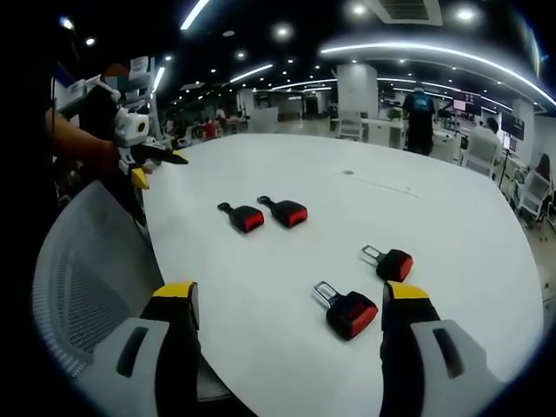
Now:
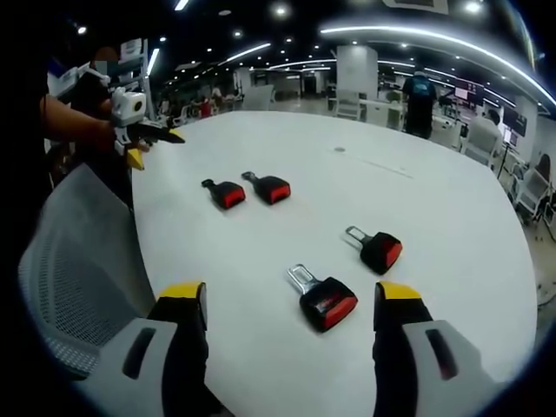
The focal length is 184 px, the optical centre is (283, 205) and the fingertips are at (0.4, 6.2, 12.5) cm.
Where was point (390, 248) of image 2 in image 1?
[402, 262]
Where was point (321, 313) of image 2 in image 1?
[346, 323]
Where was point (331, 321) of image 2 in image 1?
[355, 329]
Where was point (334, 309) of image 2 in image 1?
[357, 319]
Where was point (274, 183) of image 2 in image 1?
[292, 208]
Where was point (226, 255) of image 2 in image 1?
[251, 276]
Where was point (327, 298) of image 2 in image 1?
[351, 310]
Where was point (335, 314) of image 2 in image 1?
[359, 323]
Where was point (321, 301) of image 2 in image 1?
[345, 313]
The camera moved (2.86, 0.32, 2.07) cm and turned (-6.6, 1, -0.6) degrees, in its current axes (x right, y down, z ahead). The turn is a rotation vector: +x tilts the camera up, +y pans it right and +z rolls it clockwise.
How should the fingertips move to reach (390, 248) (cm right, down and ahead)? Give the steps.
In image 1: (402, 262)
Lens distortion: too large to triangulate
Depth by eye ≈ 21.0 cm
Right of the camera ≈ 14.2 cm
Down from the camera ≈ 5.7 cm
Offset = (right, down, depth) - fingertips = (14.2, 5.7, 21.0) - (0.4, 6.2, 12.5) = (13.8, -0.5, 8.5) cm
Between the fingers? no
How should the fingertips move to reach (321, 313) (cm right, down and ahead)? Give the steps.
In image 1: (346, 323)
Lens distortion: too large to triangulate
Depth by eye ≈ 15.4 cm
Right of the camera ≈ 3.7 cm
Down from the camera ≈ 10.5 cm
Offset = (right, down, depth) - fingertips = (3.7, 10.5, 15.4) - (0.4, 6.2, 12.5) = (3.3, 4.3, 2.9) cm
Between the fingers? no
